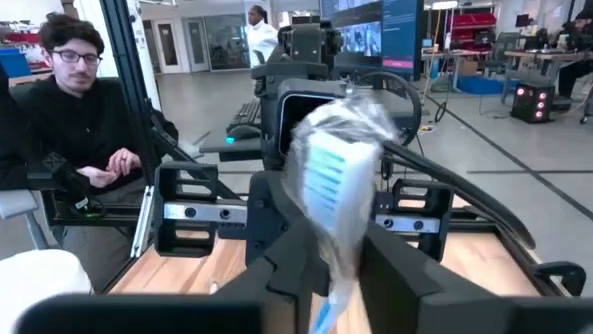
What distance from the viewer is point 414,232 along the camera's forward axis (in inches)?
8.21

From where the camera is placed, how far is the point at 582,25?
387.6 cm

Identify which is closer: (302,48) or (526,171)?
(302,48)

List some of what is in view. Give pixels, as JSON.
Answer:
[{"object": "person", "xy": [65, 92]}]

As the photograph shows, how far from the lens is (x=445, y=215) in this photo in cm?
20.4

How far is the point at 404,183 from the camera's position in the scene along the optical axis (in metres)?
0.204

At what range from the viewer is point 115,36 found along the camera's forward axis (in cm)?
60.4

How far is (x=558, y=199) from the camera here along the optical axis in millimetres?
2349

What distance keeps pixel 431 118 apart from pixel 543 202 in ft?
7.494

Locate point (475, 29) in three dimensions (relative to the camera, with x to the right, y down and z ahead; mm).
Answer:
(2817, -2162, 5035)

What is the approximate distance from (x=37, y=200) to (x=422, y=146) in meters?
3.305

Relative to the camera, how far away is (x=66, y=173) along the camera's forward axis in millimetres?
736

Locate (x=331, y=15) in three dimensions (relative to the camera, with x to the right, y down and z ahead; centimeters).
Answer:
(13.6, -58.6, 125.9)

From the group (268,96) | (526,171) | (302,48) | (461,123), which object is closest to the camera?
(268,96)

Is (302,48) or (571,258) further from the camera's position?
(571,258)

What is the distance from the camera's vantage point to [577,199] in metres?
2.335

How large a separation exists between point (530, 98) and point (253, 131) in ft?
14.125

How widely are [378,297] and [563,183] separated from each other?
3.300 meters
